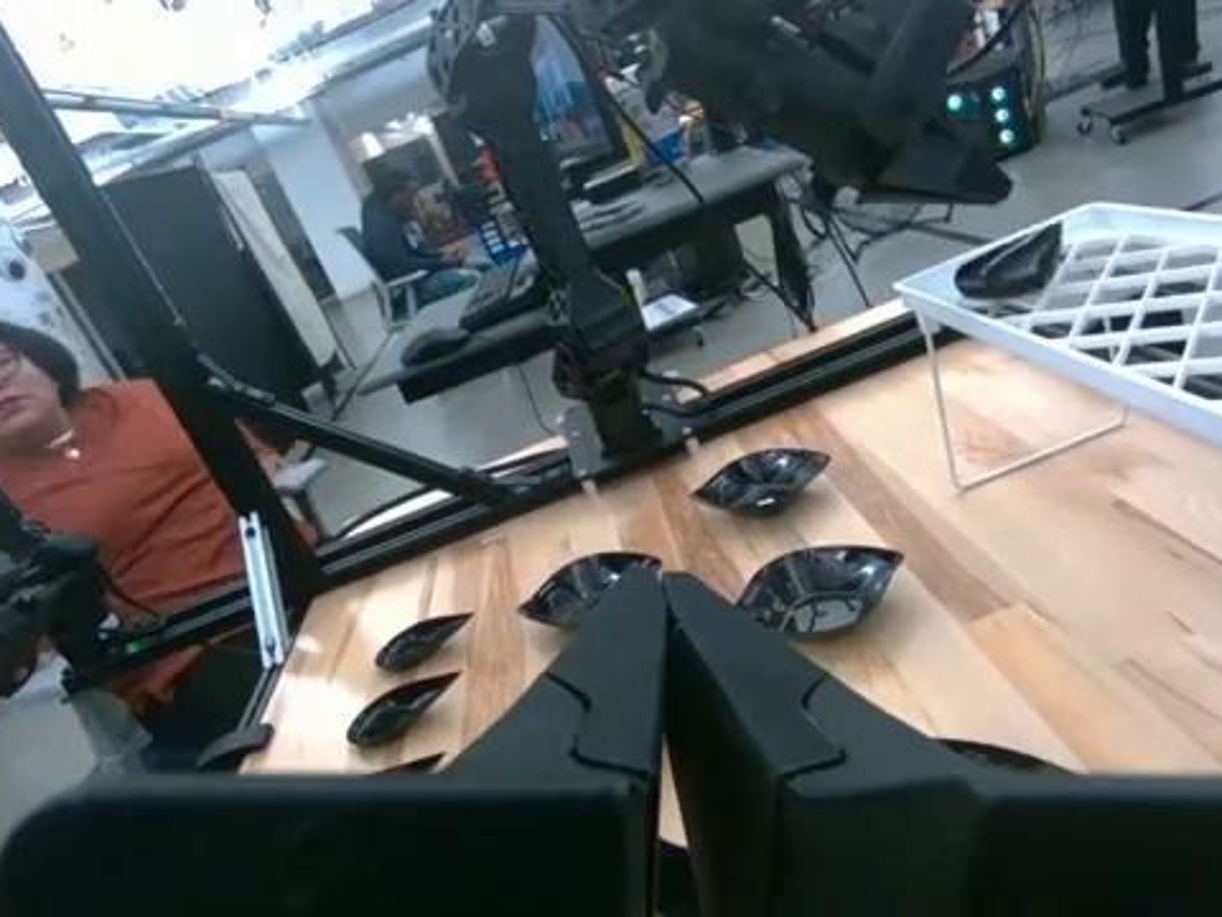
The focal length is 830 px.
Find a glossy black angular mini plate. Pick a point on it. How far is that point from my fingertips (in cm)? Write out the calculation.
Where the fingertips would meet: at (662, 603), depth ≈ 10.9 cm
Glossy black angular mini plate: at (815, 589), depth ≈ 51.7 cm
Ahead = object depth - fingertip depth = 51.7 - 10.9 = 40.8 cm
Right of the fingertips ≈ 13.6 cm
Down from the fingertips ≈ 6.1 cm
Distance = √(ahead² + right² + down²) = √(40.8² + 13.6² + 6.1²) = 43.4 cm
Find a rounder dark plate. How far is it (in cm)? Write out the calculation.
Pixel: (571, 589)
Opposite edges: (532, 621), (634, 553)
Size in pixels = √((634 - 532)² + (621 - 553)²) = 123 px
Physical size ≈ 9.4 cm
Distance = focal length × physical size / size in pixels = 830 × 9.4 / 123 = 63.4 cm
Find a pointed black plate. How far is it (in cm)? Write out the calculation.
Pixel: (390, 714)
Opposite edges: (350, 743), (454, 673)
Size in pixels = √((454 - 350)² + (743 - 673)²) = 125 px
Physical size ≈ 8.8 cm
Distance = focal length × physical size / size in pixels = 830 × 8.8 / 125 = 58.4 cm
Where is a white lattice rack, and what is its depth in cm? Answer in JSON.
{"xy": [1218, 317], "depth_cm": 36.0}
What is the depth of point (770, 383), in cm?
87.5
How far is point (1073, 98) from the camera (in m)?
4.033
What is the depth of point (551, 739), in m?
0.063
